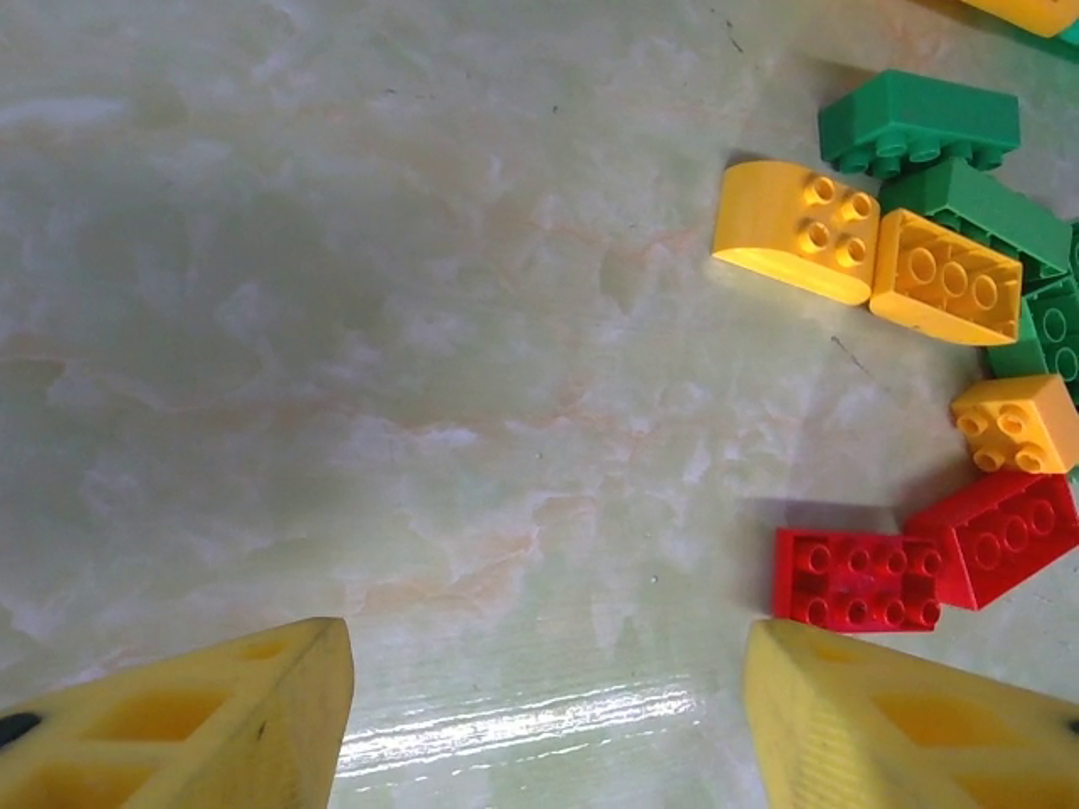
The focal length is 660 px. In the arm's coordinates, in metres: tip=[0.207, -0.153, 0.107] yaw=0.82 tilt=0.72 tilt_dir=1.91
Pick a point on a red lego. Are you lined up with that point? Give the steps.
Red lego: at (858, 578)
Where the gripper would land if it went straight down: (418, 548)
Error right in the image ~ 0.138 m
Error up in the image ~ -0.012 m
Image right, in the arm's axes = (cos(yaw), sin(yaw)) = (cos(0.82), sin(0.82)) = (0.682, 0.731)
Image up, in the arm's axes = (-sin(yaw), cos(yaw)) = (-0.731, 0.682)
Move = error right * image right + error up * image up = 0.138 * (0.682, 0.731) + (-0.012) * (-0.731, 0.682) = (0.103, 0.093) m
Target = tip + move = (0.207, -0.153) + (0.103, 0.093) = (0.310, -0.060) m
Distance to move = sqrt(0.103**2 + 0.093**2) = 0.139 m
Lined up (within 0.02 m)? 0.139 >= 0.02, so no
